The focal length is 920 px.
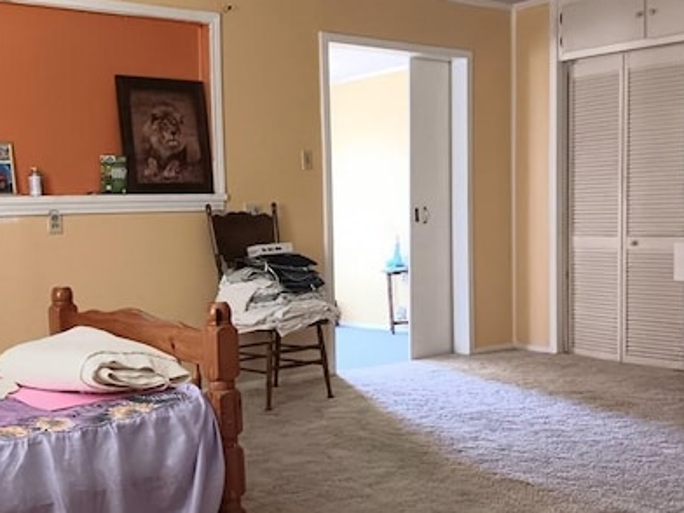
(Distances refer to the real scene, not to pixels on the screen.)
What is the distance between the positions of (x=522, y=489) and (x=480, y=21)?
3.65 metres

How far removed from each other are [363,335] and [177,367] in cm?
478

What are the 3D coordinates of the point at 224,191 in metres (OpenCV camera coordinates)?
(-0.62, -0.34, 4.85)

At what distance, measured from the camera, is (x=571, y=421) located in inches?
165

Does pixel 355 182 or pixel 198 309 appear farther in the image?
pixel 355 182

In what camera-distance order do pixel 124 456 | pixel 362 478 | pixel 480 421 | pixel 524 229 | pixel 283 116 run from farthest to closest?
pixel 524 229 → pixel 283 116 → pixel 480 421 → pixel 362 478 → pixel 124 456

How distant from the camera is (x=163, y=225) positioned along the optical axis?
4.63m

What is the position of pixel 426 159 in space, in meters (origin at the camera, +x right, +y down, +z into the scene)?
(0.54, -0.62, 5.97)

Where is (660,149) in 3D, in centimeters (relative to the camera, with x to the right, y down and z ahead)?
(185, -62, 547)

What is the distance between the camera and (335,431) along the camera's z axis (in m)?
4.05

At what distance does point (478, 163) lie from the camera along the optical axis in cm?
606

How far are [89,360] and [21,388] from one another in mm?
291

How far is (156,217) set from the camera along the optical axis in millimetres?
4599

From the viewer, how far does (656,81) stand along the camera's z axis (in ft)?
17.9

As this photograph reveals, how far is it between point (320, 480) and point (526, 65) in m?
3.69

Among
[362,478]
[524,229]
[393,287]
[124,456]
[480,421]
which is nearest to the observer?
[124,456]

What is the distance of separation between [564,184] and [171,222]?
266 centimetres

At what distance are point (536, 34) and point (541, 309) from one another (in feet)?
5.88

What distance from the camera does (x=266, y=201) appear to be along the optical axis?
5.03 metres

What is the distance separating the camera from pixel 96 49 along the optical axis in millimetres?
4443

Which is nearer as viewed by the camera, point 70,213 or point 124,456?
point 124,456

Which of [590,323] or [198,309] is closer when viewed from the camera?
[198,309]

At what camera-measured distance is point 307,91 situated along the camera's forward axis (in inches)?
205
